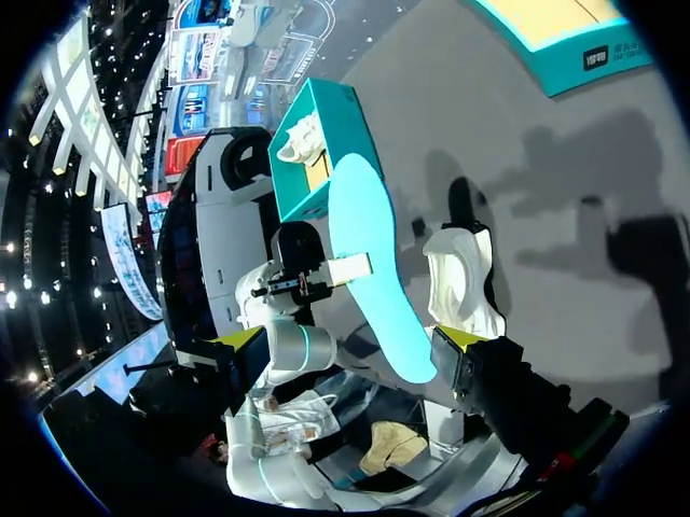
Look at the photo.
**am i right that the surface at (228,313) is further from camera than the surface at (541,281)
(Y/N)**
Y.

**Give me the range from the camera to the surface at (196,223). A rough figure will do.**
Estimated at 2.1 meters.

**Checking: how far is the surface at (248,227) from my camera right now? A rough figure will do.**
I'd say 2.5 meters.

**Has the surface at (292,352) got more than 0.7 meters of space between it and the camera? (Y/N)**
N.

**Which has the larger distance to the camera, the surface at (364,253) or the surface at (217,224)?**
The surface at (217,224) sits farther back.

